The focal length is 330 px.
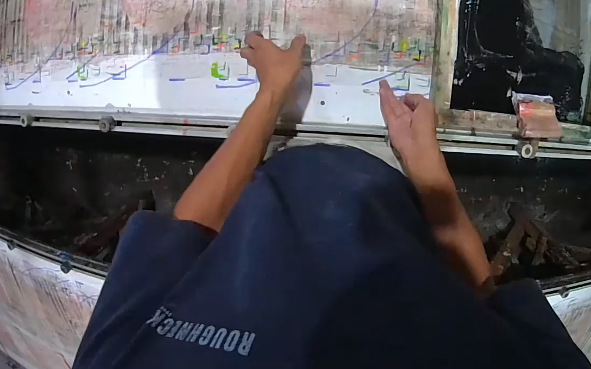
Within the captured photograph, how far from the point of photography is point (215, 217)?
39.5cm

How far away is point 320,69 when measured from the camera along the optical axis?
1.936 feet

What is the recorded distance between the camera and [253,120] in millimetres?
439

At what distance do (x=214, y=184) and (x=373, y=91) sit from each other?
0.354 m

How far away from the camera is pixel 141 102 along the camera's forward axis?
633 mm

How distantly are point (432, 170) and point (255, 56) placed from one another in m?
0.326

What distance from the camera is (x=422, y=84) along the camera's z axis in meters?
0.580

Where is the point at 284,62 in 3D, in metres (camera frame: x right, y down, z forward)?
(-0.017, -0.179, 0.466)

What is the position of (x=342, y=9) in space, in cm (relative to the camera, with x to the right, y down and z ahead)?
(8.6, -32.0, 54.2)

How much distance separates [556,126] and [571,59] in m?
0.175

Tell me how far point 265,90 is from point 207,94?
0.210 metres

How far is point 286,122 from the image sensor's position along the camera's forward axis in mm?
610

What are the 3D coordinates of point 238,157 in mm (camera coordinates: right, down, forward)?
(-75, -34, 425)

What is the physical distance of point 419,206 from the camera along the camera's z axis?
0.426 meters

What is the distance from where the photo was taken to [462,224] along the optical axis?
1.347ft

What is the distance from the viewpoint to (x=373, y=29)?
54.9cm

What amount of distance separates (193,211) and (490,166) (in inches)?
58.27

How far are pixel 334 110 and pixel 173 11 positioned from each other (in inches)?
15.01
